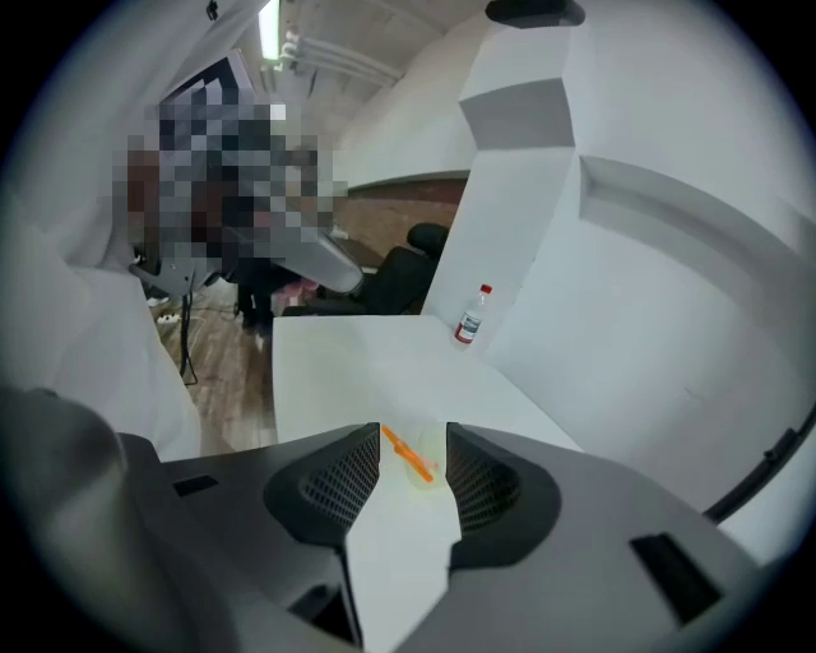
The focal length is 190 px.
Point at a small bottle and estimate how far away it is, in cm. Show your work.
Pixel: (474, 314)
Edges: (460, 341), (488, 285)
Size in the image = √((488 - 460)² + (341 - 285)²) = 63 px
Actual size ≈ 18.8 cm
Distance from the camera = focal length · actual size / size in the image = 190 · 18.8 / 63 = 56.7 cm
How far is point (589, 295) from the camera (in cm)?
44.4
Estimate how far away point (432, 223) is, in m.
0.958
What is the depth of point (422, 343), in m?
0.601
